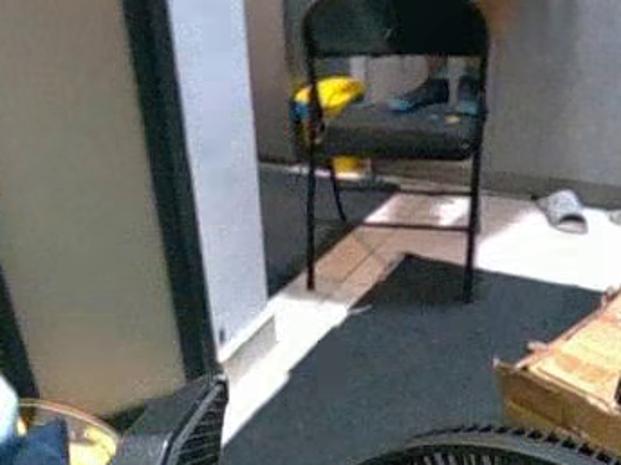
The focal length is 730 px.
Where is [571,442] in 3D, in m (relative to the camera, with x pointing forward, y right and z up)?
(0.391, 0.146, -0.117)

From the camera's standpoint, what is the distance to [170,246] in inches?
49.09

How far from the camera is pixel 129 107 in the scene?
1.146 meters

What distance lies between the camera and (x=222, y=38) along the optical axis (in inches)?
49.32

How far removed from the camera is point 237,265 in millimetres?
1390

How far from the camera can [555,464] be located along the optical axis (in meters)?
0.379

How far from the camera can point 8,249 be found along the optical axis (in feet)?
3.651

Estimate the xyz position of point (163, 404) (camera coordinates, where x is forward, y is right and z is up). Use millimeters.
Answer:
(99, -20, -24)

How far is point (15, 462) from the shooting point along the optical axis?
1.172 feet

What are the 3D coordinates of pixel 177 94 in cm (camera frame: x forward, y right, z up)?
(116.9, -20.3, 21.0)

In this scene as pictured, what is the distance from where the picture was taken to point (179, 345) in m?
1.324

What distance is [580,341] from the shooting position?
1.165m
